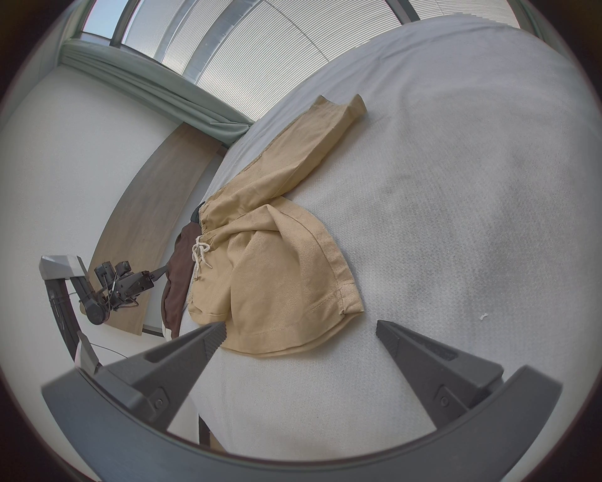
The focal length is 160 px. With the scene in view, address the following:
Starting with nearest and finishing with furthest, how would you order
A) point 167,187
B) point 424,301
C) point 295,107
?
1. point 424,301
2. point 295,107
3. point 167,187

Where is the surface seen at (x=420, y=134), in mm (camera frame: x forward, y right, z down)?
(109, 109, -96)

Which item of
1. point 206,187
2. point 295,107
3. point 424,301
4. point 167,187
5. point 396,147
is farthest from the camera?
point 206,187

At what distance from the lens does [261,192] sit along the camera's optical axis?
0.751ft

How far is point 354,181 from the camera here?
145mm

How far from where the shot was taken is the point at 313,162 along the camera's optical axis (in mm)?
188

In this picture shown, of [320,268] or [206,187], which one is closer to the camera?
[320,268]

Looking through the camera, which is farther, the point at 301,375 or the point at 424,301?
the point at 301,375

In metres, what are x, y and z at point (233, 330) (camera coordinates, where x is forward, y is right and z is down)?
(0.186, -0.086, 0.117)

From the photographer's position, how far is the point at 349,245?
0.12m

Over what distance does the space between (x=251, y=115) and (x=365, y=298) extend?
144.6cm

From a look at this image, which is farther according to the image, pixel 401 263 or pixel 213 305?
pixel 213 305

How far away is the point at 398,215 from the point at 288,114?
535 millimetres

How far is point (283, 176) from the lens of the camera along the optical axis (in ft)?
0.67

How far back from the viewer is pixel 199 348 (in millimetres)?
61

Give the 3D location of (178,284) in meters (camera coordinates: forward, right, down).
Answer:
(0.419, -0.373, 0.133)

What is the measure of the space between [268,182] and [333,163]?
9.4 cm

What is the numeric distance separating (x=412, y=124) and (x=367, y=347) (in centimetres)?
19.7

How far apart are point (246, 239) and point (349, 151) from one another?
173mm

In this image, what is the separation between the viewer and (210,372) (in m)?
0.19

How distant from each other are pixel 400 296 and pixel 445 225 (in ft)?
0.17

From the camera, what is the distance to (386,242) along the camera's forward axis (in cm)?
10.2

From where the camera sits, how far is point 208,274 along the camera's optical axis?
0.32 meters
